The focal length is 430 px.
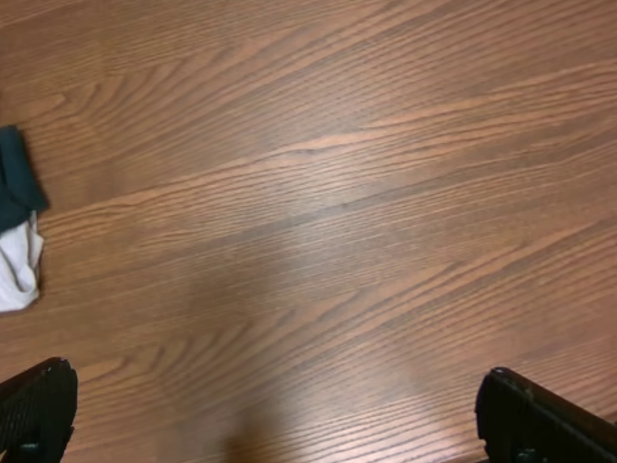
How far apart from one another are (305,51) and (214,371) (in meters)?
0.349

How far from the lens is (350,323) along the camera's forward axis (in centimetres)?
44.8

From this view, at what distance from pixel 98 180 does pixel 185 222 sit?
0.333 ft

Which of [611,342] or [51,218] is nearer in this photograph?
[51,218]

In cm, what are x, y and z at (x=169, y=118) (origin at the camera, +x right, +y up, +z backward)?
(-14.6, 11.8, -43.8)

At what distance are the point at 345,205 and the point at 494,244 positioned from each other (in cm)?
16.3

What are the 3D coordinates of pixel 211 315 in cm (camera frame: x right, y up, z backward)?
(-10.1, -8.7, -43.8)

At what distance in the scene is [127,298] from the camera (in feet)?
1.416

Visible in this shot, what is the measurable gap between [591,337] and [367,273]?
0.811ft

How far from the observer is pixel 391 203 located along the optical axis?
17.82 inches

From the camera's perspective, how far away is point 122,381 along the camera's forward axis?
430 mm

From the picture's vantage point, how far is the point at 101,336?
0.429m

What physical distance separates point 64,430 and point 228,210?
1.184ft

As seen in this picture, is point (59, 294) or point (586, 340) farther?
point (586, 340)

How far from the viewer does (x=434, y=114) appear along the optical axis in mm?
457

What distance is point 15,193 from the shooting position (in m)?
0.394

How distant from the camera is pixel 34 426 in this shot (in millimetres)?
77

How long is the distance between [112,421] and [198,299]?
156 millimetres

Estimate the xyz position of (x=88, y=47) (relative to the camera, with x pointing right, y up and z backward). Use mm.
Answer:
(-233, 194, -434)

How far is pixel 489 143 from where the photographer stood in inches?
18.15

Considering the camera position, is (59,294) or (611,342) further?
(611,342)
